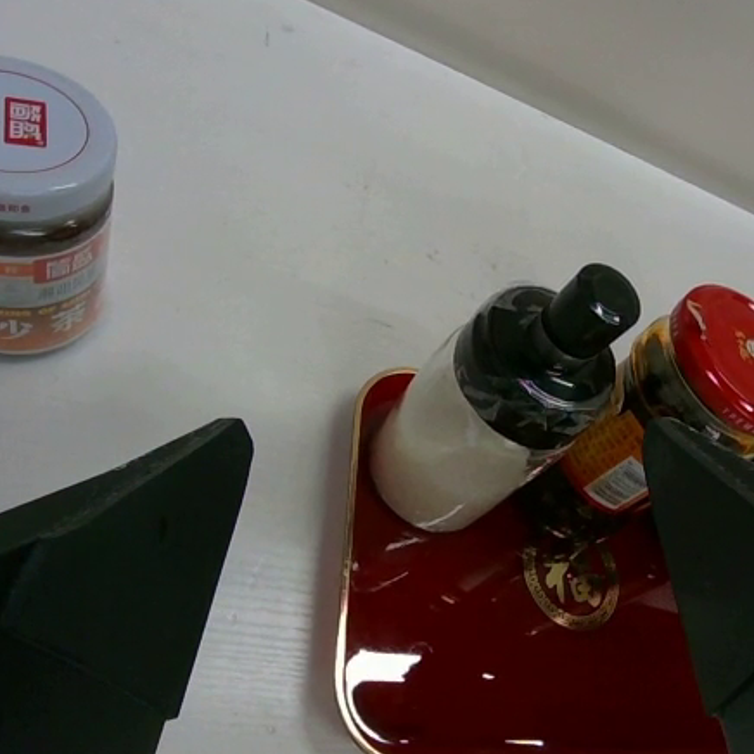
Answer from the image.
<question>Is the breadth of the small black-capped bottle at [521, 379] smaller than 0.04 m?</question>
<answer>No</answer>
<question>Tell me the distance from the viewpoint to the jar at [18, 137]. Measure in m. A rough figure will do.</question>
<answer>0.21 m from the camera.</answer>
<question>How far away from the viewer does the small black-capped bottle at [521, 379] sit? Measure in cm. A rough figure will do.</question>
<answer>The small black-capped bottle at [521, 379] sits about 22 cm away.</answer>
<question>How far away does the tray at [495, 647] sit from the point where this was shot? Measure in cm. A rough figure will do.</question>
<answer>Roughly 29 cm.</answer>
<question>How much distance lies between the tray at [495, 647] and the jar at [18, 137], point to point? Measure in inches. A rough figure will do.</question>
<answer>10 in</answer>
